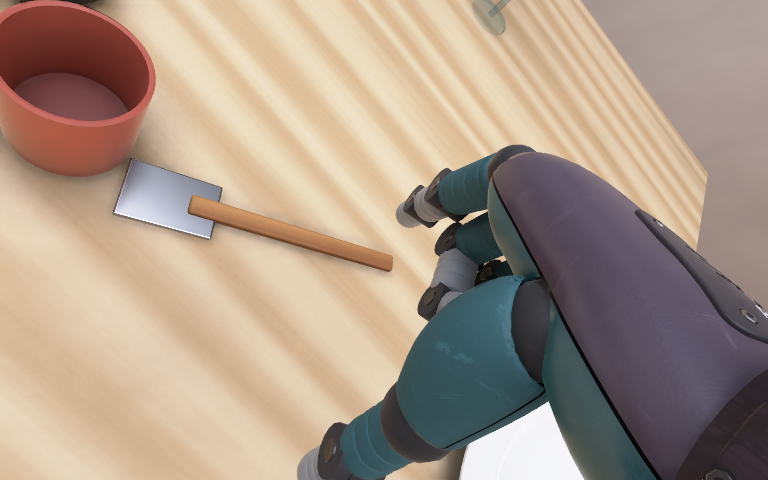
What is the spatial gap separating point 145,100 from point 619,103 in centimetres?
68.2

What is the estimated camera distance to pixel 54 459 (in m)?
0.216

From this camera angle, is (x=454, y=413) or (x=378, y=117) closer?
(x=454, y=413)

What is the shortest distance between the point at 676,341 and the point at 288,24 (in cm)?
38.7

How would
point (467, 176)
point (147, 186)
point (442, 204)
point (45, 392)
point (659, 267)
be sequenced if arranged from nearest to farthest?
point (659, 267) < point (467, 176) < point (442, 204) < point (45, 392) < point (147, 186)

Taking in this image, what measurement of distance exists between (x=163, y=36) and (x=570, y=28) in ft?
1.953

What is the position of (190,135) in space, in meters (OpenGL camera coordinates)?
(-0.126, 0.068, -0.305)

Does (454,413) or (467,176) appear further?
(467,176)

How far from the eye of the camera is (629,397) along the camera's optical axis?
0.234ft

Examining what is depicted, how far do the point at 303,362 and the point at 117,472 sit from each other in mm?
111

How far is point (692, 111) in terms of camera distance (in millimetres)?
1852

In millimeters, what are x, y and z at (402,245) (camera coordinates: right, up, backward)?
(15, -4, -375)

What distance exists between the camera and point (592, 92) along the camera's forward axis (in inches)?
26.17

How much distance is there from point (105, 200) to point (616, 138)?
637mm

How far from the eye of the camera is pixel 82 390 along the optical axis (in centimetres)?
23.0

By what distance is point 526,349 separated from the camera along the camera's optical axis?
0.308ft

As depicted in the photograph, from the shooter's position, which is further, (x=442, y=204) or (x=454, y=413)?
(x=442, y=204)

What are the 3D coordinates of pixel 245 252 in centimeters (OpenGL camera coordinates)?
(-8.9, -0.8, -30.0)

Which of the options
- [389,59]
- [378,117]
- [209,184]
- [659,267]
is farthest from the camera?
[389,59]

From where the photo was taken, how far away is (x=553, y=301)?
0.091 metres

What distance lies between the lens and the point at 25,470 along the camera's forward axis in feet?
0.687

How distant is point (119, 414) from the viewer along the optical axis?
0.235 metres

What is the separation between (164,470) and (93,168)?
164 mm
